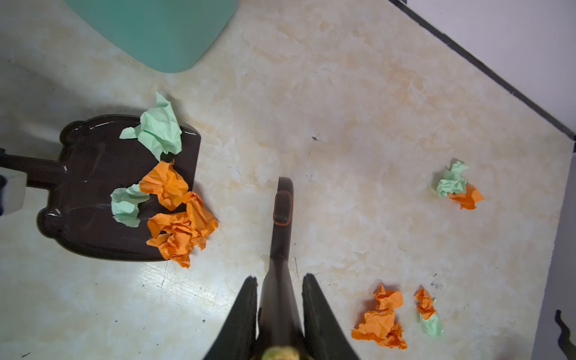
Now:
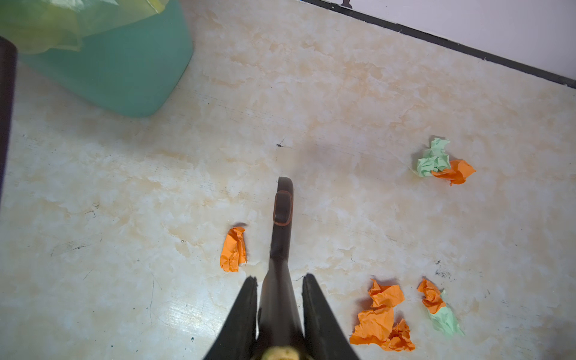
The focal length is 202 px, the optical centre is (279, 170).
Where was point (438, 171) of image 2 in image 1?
[453, 193]
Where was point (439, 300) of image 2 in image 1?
[432, 308]
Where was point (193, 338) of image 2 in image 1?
[204, 321]
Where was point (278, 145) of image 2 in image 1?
[313, 138]
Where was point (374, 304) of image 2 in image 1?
[380, 307]
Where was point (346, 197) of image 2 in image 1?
[369, 204]
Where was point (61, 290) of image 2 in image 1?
[58, 257]
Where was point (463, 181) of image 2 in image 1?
[473, 207]
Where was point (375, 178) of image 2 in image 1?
[397, 190]
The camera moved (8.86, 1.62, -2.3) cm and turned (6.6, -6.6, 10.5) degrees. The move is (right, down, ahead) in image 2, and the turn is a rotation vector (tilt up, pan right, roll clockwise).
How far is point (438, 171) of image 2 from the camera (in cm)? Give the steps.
In image 1: (453, 193)
Lens distortion: small
Corrected for the turn = (453, 193) rotated by (-6.6, 6.6, -10.5) degrees = (504, 182)
Shift in x = 504 - 438 = 66 px
Pixels from centre = 504 - 279 = 225 px
Depth = (focal length * move right - pixels from centre * move ahead) / shift = (202 * 8.86 - 225 * (-2.3)) / 66 = (1789.72 - (-517.5)) / 66 = 2307.22 / 66 = 35.0 cm
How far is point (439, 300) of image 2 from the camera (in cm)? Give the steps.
In image 1: (432, 308)
Lens distortion: small, but non-square pixels can throw off triangulation
Depth by eye: about 30.3 cm
